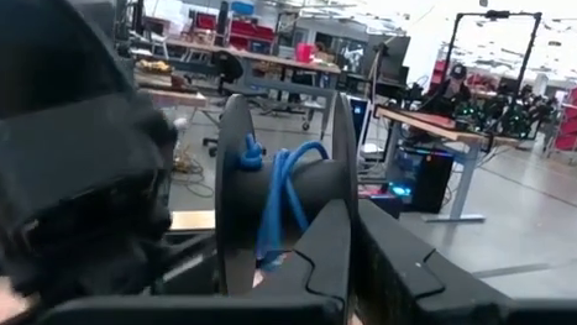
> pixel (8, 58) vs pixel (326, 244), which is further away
It would be pixel (8, 58).
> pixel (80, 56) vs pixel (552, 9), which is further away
It would be pixel (552, 9).
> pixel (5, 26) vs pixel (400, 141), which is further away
It would be pixel (400, 141).
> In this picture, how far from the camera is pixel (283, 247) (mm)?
124 millimetres.
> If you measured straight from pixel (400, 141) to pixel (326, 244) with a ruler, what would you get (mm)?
Approximately 3587 millimetres.
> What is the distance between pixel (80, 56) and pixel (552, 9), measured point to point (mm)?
Close to 6086 millimetres.
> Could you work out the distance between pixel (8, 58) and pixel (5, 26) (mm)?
Around 13 millimetres.
